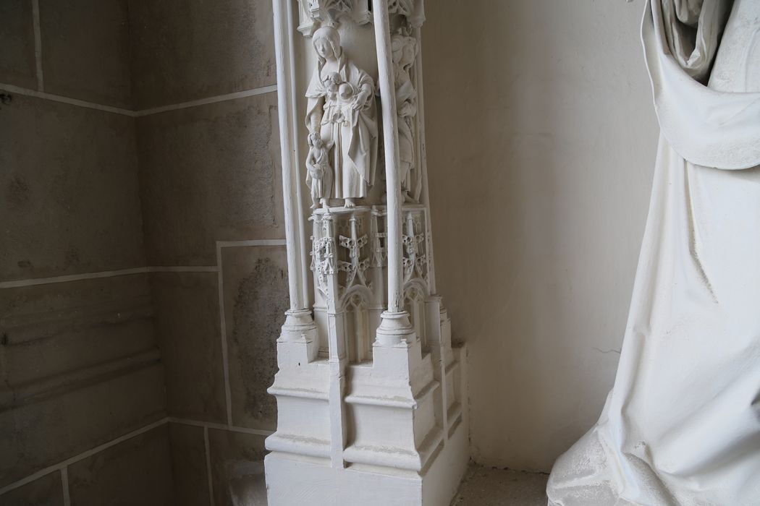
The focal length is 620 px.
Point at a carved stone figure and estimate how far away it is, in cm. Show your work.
Location: (343, 117)
Endpoints: (328, 26), (355, 203)
Size in the image = sqrt((355 - 328)**2 + (203 - 26)**2) = 179 px
Actual size ~ 35.1 cm
Distance from the camera = focal length * actual size / size in the image = 620 * 35.1 / 179 = 121.6 cm
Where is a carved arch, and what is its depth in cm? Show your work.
Location: (357, 324)
Endpoints: (355, 285), (360, 363)
Size in the image = sqrt((360 - 355)**2 + (363 - 285)**2) = 78 px
Actual size ~ 15.9 cm
Distance from the camera = focal length * actual size / size in the image = 620 * 15.9 / 78 = 126.4 cm
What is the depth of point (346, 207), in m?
1.227
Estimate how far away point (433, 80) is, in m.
1.471
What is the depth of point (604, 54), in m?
1.321
